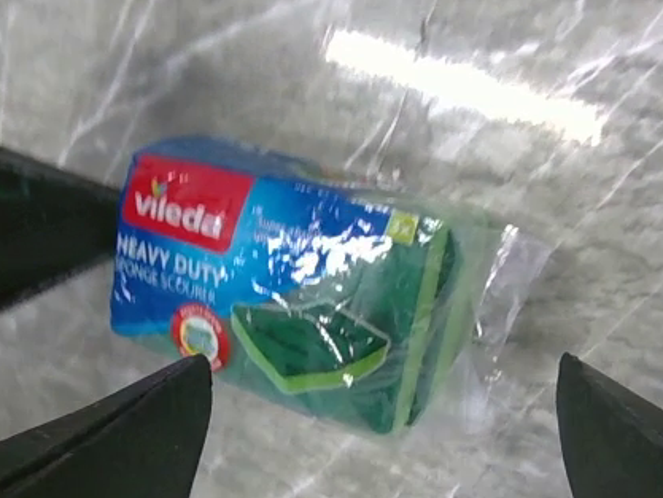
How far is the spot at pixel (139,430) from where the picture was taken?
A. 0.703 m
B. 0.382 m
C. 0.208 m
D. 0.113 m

D.

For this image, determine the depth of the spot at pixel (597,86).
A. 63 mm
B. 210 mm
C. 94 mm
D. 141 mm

B.

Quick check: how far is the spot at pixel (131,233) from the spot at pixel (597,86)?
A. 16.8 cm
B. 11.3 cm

A.

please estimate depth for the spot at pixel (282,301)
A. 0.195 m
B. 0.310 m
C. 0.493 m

A.

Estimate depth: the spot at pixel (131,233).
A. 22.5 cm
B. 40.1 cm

A.

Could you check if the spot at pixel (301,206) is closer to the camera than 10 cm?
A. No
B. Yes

A.

